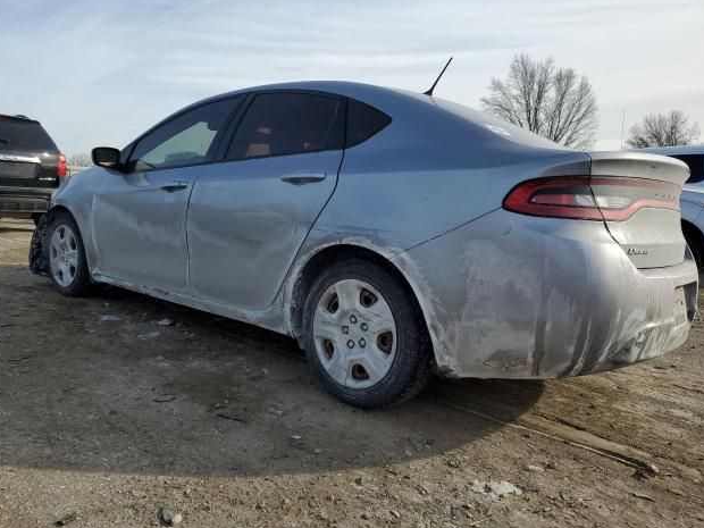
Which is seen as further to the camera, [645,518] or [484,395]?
[484,395]

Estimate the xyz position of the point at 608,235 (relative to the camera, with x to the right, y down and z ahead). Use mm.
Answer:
(999, -111, 2352)

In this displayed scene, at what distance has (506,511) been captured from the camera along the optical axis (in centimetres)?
207

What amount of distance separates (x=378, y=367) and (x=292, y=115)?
1.50 meters

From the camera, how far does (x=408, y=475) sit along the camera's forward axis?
7.52 ft

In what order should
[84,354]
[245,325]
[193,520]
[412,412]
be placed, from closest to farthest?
[193,520]
[412,412]
[84,354]
[245,325]

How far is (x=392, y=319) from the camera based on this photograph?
105 inches

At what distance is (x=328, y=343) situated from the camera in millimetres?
2972

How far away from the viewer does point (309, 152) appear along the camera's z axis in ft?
10.2

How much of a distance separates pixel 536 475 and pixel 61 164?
8405 millimetres

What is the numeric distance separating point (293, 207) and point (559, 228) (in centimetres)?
131

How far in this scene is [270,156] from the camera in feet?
10.9

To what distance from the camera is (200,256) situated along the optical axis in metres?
3.53

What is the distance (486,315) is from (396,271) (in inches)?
18.8

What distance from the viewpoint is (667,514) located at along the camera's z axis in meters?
2.09

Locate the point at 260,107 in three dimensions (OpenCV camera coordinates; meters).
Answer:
(-0.54, -0.93, 3.57)

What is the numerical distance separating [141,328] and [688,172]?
338cm

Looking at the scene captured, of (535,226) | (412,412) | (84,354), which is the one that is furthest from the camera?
(84,354)

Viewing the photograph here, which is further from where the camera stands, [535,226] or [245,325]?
[245,325]

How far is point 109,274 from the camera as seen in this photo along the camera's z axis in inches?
173

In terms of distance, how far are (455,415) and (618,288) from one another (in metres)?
0.99

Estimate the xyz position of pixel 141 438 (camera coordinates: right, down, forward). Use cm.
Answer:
(-87, 72, 248)

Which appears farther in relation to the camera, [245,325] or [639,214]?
[245,325]
